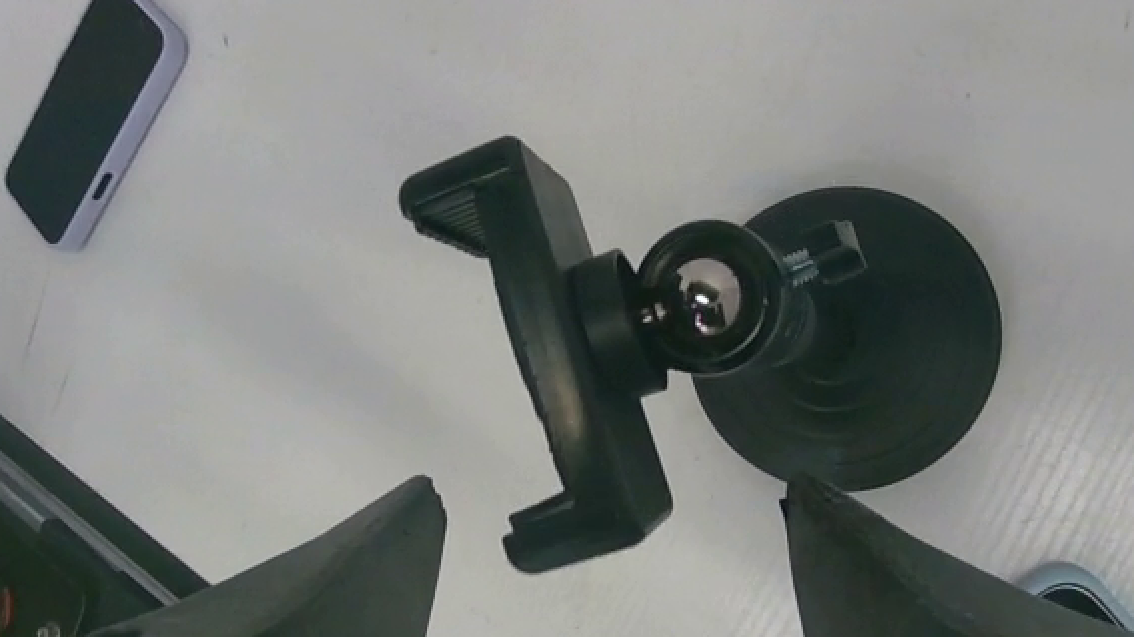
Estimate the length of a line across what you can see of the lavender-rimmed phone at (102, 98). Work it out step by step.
Physical span ~ 15.0 cm
Opposite edges: (35, 227), (153, 2)
Span in pixels = sqrt((153 - 35)**2 + (227 - 2)**2) = 254 px
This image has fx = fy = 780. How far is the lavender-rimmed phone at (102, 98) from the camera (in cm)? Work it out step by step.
Distance = focal length * physical span / span in pixels = 780 * 15.0 / 254 = 46.1 cm
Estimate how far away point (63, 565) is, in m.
0.46
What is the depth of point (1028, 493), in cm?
27.4
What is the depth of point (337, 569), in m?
0.10
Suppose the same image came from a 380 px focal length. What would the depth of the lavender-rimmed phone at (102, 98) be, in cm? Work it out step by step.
Distance = focal length * physical span / span in pixels = 380 * 15.0 / 254 = 22.4 cm
